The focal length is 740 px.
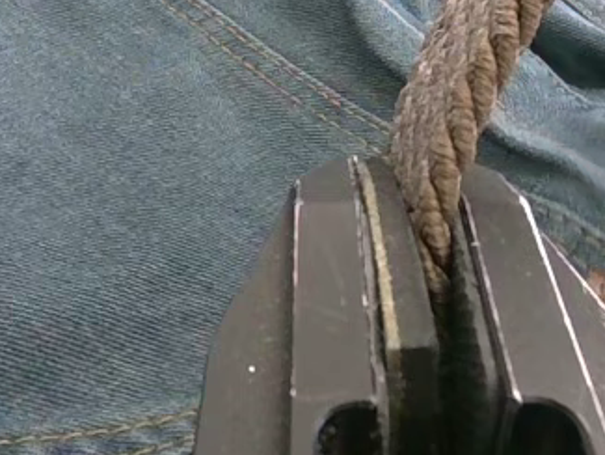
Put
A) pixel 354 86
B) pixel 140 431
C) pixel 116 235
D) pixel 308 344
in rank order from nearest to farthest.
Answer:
1. pixel 308 344
2. pixel 140 431
3. pixel 116 235
4. pixel 354 86

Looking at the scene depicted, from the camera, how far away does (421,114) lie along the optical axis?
7.7 cm

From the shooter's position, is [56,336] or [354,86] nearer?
[56,336]

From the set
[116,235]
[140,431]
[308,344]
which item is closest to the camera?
[308,344]

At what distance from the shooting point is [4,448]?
14.2cm

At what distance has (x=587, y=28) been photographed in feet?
0.77

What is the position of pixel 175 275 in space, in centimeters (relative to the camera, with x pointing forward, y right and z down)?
(16.9, -2.9, 1.1)

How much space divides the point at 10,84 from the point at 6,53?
0.041ft

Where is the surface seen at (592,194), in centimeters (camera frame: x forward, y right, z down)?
(19.0, 7.7, -0.9)

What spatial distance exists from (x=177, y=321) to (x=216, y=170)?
0.142 ft

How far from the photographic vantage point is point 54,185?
17.8 centimetres

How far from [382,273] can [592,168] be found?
0.15m

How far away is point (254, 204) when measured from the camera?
0.600ft

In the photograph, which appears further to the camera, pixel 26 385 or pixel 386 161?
pixel 26 385

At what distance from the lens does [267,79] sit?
0.683 ft

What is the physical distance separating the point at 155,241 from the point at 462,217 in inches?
4.48

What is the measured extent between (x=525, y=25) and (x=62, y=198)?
0.13m

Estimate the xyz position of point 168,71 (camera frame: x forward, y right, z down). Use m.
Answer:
(0.207, -0.038, -0.044)

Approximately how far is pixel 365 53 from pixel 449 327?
15.7 centimetres

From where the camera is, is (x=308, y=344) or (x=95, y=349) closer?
(x=308, y=344)

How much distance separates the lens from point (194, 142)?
0.632 feet

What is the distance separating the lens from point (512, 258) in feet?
0.22

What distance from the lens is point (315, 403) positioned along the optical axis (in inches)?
2.27
